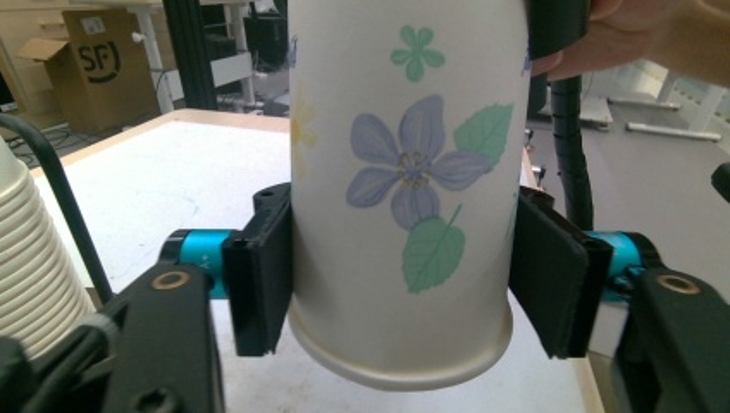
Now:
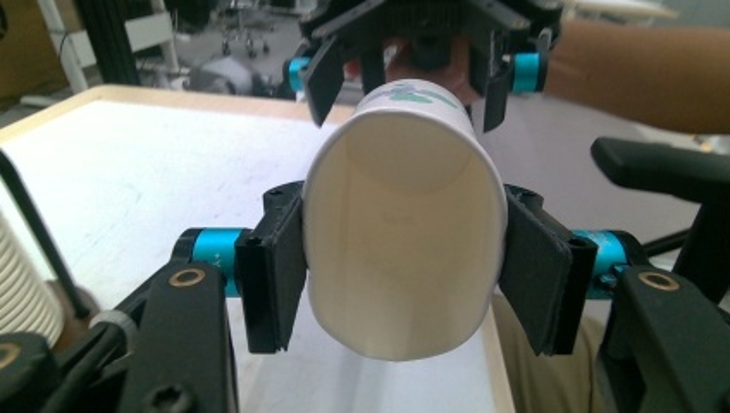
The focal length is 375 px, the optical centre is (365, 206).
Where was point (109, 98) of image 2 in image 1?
[185, 120]
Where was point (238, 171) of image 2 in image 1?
hidden
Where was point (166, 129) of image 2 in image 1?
[231, 147]
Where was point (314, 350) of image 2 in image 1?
[365, 399]
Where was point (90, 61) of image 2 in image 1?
[179, 95]
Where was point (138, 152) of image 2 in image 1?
[202, 167]
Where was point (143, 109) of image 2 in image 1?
[213, 128]
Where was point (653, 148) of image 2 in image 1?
out of view
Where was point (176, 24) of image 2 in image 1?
[256, 64]
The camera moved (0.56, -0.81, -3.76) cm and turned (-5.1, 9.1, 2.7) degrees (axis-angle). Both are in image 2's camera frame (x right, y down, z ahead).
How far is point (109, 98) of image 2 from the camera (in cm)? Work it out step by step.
Same point in image 1: (185, 120)
Lens distortion: small
With the camera's turn undone = (185, 120) rotated by (5.1, -9.1, -2.7) degrees = (94, 85)
Disparity in x = 94 - 109 = -15 px
Pixels from centre = 94 - 365 = -271 px
Depth = (focal length * move right - pixels from centre * move ahead) / disparity = (375 * 0.56 - (-271) * (-3.76)) / (-15) = (210 - 1018.96) / (-15) = -808.96 / (-15) = 53.9 cm
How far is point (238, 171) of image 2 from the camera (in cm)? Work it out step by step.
Same point in image 1: hidden, so can't triangulate
Depth ~ 40.4 cm
